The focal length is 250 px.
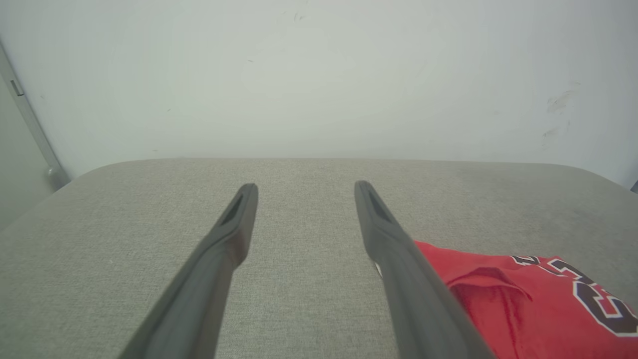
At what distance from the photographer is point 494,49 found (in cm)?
57.9

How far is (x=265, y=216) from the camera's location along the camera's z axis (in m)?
0.322

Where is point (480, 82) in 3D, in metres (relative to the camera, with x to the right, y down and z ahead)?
(0.415, -0.225, 0.614)

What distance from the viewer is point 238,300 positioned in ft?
0.726

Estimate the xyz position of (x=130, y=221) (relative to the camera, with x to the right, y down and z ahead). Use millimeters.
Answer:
(-238, 65, 307)

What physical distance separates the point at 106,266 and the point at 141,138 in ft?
1.647

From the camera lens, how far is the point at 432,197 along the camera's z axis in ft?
1.240

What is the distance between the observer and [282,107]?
2.028 ft

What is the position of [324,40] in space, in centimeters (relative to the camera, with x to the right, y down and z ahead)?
(1.6, -29.3, 55.0)

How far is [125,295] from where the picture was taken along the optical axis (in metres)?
0.221

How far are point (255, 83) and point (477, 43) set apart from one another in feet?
1.762

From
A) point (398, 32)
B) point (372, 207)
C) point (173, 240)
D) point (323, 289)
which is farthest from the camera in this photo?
point (398, 32)

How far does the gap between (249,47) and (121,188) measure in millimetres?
384

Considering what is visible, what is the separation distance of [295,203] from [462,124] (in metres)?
0.564

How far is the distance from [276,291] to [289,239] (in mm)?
68

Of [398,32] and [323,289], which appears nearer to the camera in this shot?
[323,289]

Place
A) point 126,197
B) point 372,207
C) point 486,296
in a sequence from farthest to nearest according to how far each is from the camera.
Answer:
point 126,197, point 486,296, point 372,207

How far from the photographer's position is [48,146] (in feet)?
2.103

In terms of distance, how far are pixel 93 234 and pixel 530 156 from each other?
1033 mm

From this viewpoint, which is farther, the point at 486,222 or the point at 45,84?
the point at 45,84

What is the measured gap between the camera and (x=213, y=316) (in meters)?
0.061

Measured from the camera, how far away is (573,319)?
0.567 ft

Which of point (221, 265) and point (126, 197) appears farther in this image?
point (126, 197)
